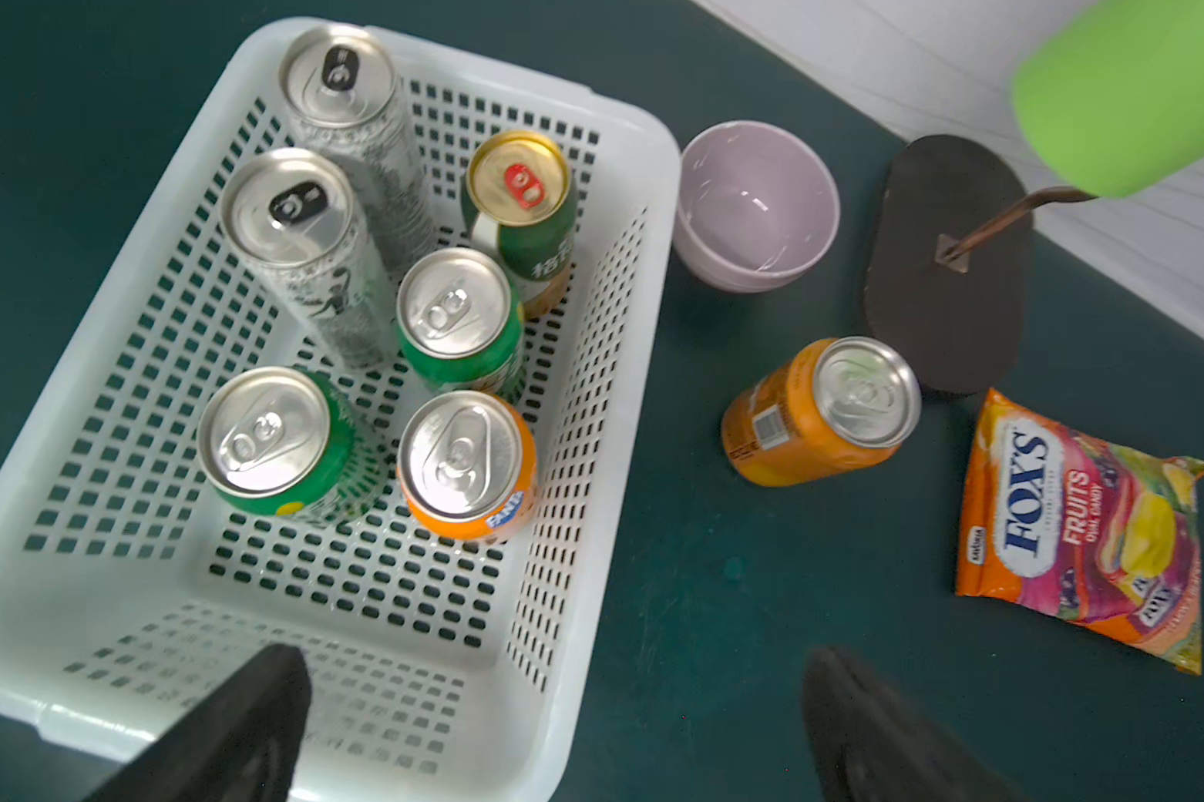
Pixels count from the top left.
Query: What is the depth value of the orange can near 831,414?
Options: 131 mm | 540 mm | 65 mm | 266 mm
Result: 266 mm
Query: What is the true length of the orange can near 831,414, not its size in pixels?
Options: 228 mm | 115 mm
Result: 115 mm
Query: Find the distance between the gold-topped can near 517,196 and the basket near 116,588.
Options: 1310 mm | 288 mm | 615 mm | 135 mm
Result: 288 mm
